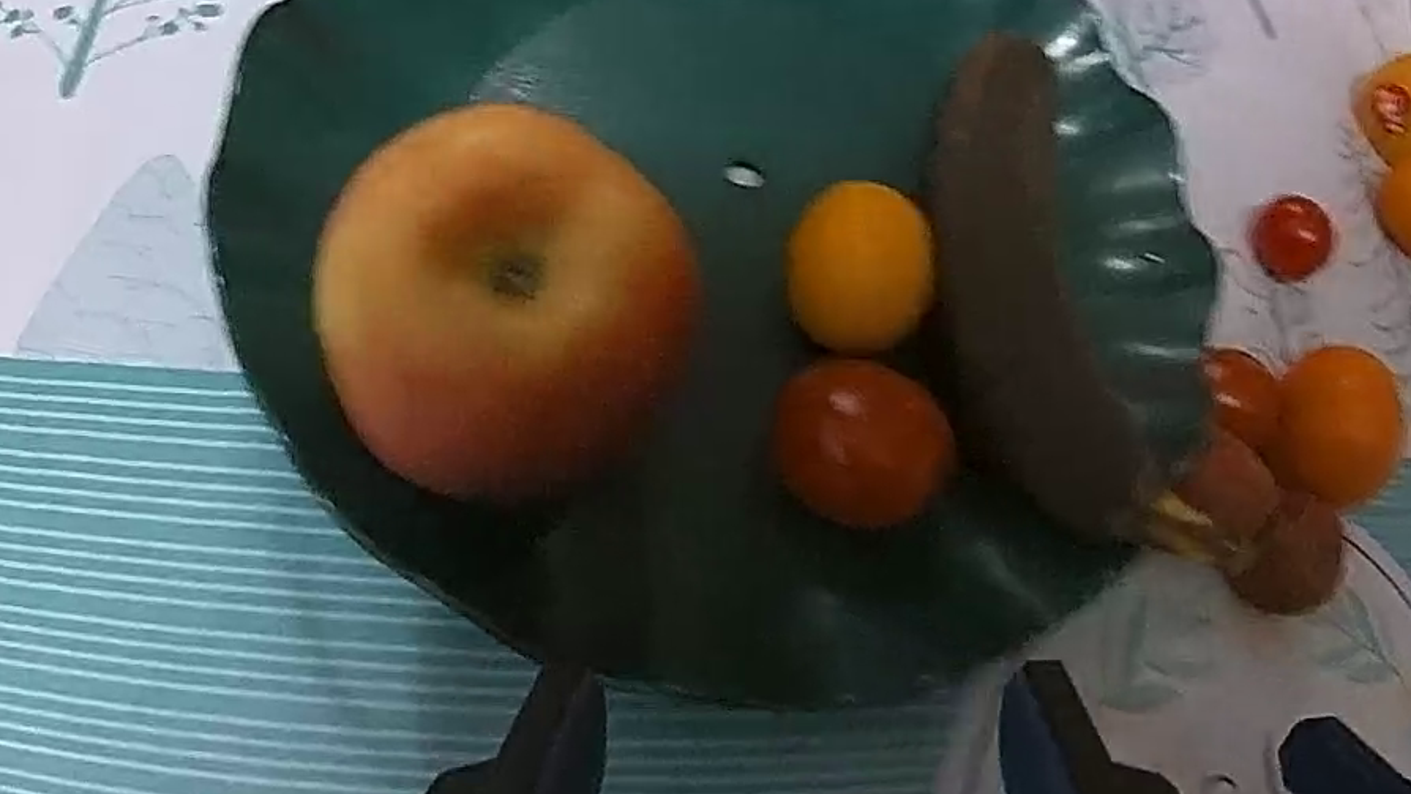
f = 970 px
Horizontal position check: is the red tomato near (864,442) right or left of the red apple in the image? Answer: Right
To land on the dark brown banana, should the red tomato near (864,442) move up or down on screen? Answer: Up
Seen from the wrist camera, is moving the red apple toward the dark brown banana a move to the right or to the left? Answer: Right
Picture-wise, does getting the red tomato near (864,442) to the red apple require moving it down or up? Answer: Up
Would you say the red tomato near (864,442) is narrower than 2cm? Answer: Nope
